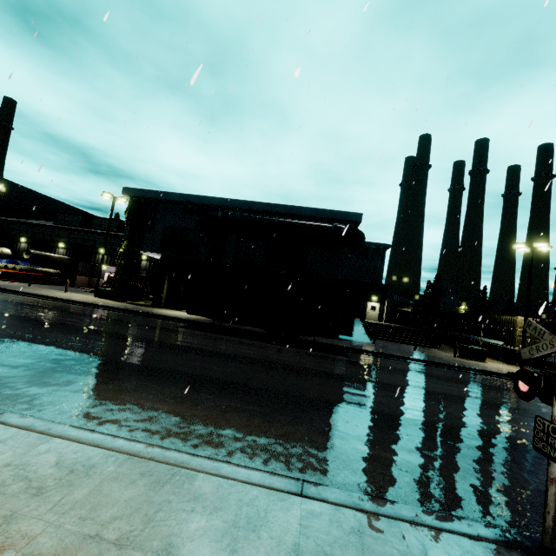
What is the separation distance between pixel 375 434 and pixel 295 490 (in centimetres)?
358

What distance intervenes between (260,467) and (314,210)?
70.0ft

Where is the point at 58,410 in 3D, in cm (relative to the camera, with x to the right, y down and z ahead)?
(-436, 263, 552)

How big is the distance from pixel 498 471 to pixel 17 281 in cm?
4106

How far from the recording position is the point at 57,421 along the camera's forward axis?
5.12 meters

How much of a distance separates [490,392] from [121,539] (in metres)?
15.7

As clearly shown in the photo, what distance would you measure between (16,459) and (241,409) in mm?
4186

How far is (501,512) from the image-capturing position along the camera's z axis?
4484 millimetres

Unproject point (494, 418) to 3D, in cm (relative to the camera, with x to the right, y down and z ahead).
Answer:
(721, 466, 924)

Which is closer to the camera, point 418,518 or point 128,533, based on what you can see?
point 128,533

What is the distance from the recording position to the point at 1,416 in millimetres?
4504

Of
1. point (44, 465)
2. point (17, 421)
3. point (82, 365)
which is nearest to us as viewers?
point (44, 465)

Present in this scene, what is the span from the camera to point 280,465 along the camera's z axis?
15.9 ft

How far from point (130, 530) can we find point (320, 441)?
12.9 ft

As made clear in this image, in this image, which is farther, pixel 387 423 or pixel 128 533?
pixel 387 423

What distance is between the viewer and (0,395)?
18.9ft

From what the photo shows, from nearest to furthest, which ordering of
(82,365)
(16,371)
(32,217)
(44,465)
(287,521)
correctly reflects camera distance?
1. (287,521)
2. (44,465)
3. (16,371)
4. (82,365)
5. (32,217)

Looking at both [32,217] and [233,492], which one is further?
[32,217]

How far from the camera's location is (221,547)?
2.84 meters

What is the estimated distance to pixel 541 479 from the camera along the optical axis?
224 inches

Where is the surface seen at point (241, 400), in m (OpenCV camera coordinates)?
(-0.99, 3.28, 7.42)

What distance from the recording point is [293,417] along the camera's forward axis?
22.6 ft

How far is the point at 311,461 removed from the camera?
509 cm
